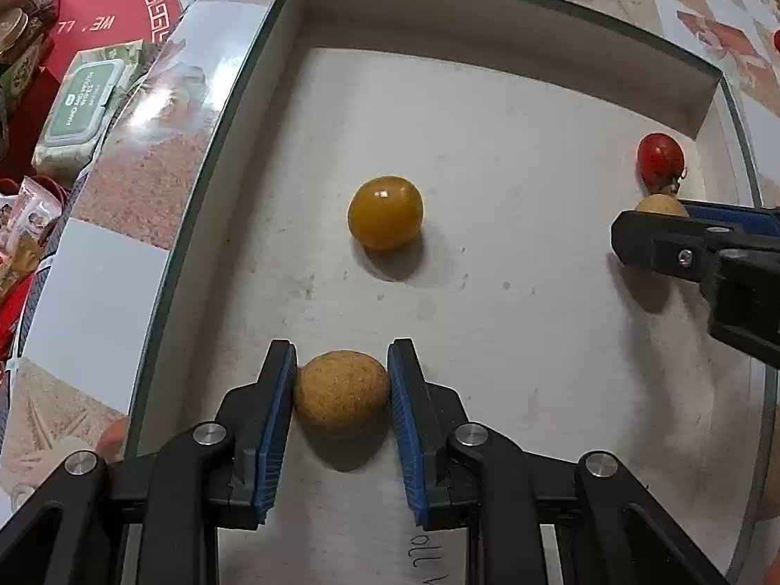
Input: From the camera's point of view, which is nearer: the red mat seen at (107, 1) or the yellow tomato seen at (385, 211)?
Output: yellow tomato
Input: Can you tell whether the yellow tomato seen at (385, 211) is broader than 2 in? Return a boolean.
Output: false
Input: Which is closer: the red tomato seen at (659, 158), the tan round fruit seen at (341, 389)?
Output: tan round fruit
